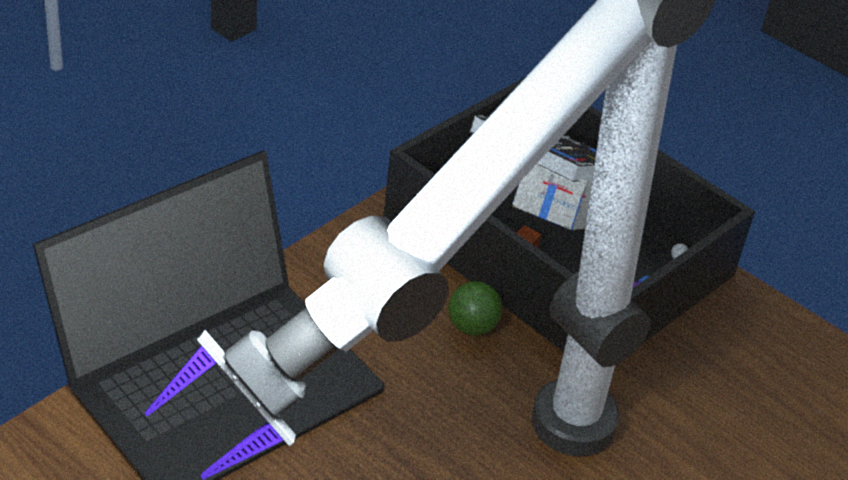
Give me the depth of the laptop at pixel <157, 309>.
A. 1.87 m B. 0.84 m C. 1.26 m D. 0.57 m
Answer: A
Give me the depth of the ball at pixel <475, 308>.
A. 0.94 m B. 1.93 m C. 3.94 m
Answer: B
Give me the depth of the point at <336, 298>.
A. 1.36 m B. 4.86 m C. 9.19 m D. 2.57 m
Answer: A
Give me the depth of the point at <582, 361>.
A. 1.76 m B. 3.15 m
Answer: A
Give me the depth of the point at <122, 213>.
A. 1.80 m B. 3.35 m
Answer: A
